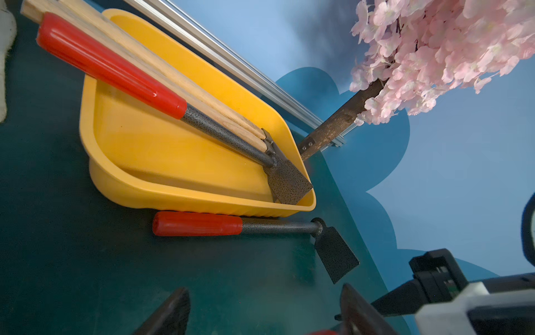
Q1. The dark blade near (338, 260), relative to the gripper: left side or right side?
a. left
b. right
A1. b. right

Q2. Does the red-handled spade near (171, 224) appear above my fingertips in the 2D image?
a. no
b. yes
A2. b. yes

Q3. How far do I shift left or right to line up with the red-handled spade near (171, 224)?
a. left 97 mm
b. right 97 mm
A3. a. left 97 mm

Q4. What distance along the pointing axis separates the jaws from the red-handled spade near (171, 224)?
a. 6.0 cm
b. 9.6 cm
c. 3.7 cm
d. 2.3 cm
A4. b. 9.6 cm

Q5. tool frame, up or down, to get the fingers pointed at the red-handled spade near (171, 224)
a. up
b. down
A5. b. down

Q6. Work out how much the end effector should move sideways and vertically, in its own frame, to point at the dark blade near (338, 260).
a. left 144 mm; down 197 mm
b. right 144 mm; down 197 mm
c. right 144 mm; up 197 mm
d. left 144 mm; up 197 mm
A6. b. right 144 mm; down 197 mm

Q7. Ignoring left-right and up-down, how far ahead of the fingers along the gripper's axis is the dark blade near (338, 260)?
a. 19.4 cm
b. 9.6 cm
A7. a. 19.4 cm

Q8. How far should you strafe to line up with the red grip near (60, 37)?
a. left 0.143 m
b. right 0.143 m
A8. a. left 0.143 m

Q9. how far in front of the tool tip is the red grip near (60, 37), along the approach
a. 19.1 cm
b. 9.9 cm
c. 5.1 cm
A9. b. 9.9 cm

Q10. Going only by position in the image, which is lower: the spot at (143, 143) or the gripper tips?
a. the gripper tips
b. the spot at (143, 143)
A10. a. the gripper tips

